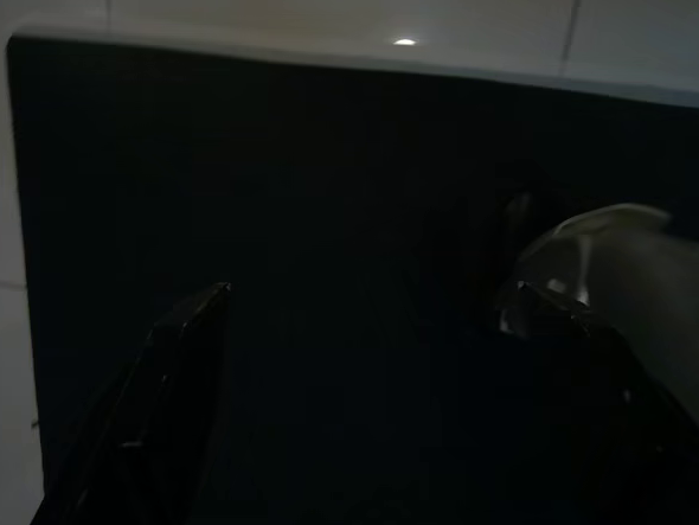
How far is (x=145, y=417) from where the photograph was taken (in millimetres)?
67

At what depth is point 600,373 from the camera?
0.080 meters

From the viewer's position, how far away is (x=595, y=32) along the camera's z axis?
0.551 meters

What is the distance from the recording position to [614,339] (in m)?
0.081

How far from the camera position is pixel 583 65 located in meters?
0.559

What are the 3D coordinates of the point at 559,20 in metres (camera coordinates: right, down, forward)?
(0.245, -0.282, 0.554)

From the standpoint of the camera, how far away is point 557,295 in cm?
10.2

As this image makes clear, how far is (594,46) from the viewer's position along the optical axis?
0.554 meters

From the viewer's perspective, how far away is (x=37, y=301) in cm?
74.3

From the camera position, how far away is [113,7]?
0.655 metres
